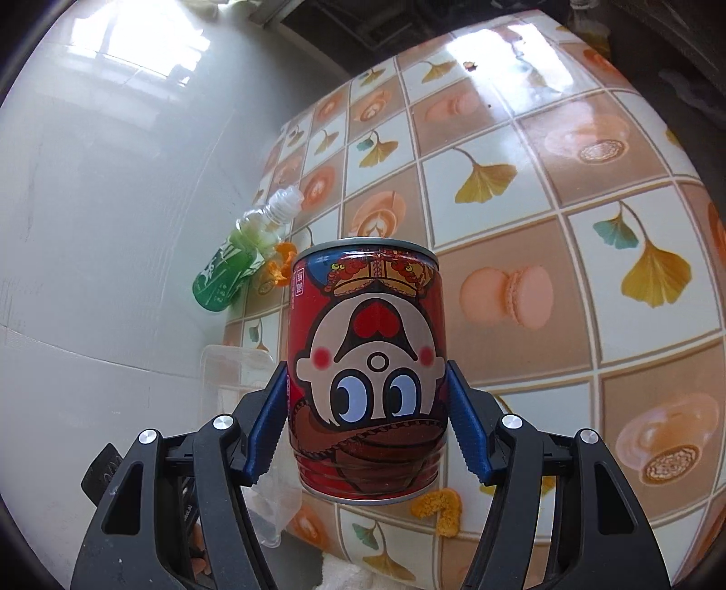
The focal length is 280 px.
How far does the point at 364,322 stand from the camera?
0.087 metres

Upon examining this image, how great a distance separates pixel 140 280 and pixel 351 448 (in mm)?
459

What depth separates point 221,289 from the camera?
34.5cm

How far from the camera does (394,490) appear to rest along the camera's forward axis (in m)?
0.080

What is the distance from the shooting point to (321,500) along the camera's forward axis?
0.189 metres

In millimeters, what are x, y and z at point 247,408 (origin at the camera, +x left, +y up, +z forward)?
(41, -36, 81)

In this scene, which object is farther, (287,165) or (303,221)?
(287,165)

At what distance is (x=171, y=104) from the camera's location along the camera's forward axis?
36.7cm

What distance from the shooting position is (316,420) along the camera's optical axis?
84 millimetres

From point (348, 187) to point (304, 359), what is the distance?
0.755ft

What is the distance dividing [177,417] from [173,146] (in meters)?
0.502

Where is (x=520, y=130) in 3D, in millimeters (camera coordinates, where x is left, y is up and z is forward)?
(-113, 128, 161)

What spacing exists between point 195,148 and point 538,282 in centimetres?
61.1

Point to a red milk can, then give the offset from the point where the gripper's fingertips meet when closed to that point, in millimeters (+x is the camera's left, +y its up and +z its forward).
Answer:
(365, 376), offset (3, 12, -45)

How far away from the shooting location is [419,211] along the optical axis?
205mm

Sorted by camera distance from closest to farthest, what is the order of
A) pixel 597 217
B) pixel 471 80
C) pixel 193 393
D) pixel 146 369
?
pixel 597 217, pixel 471 80, pixel 146 369, pixel 193 393

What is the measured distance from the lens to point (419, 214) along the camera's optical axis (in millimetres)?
205
